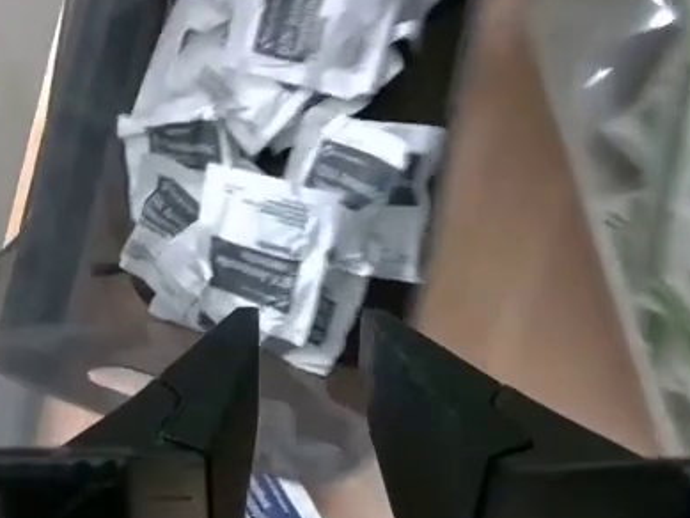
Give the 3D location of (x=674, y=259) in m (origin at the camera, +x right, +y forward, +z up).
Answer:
(0.085, 0.162, 0.000)

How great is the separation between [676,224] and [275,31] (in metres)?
0.135

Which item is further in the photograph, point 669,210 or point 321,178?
point 321,178

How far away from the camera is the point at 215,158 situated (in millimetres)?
203

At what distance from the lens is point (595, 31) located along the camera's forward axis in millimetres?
192

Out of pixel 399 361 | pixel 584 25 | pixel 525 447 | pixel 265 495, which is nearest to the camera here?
pixel 525 447

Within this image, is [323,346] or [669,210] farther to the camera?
[323,346]

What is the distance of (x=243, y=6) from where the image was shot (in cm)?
19.8

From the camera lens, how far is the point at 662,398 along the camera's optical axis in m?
0.179

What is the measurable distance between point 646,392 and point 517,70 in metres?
0.110

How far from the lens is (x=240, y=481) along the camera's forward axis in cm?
7.9

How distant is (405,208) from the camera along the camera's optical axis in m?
0.202

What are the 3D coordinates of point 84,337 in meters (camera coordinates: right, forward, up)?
(-0.101, 0.211, -0.031)

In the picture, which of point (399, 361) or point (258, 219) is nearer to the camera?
point (399, 361)

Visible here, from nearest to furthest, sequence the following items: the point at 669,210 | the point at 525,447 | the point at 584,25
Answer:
the point at 525,447 < the point at 669,210 < the point at 584,25

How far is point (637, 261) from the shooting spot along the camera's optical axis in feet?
0.565

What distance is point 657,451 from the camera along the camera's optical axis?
19.7 centimetres

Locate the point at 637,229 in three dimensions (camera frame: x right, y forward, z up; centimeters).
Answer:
(8.0, 17.1, 0.8)

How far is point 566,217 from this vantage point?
20.1cm

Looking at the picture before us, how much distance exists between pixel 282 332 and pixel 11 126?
1.383 metres

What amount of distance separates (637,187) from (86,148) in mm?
194

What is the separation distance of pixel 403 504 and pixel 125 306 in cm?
17.2

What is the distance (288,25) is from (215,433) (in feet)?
0.554
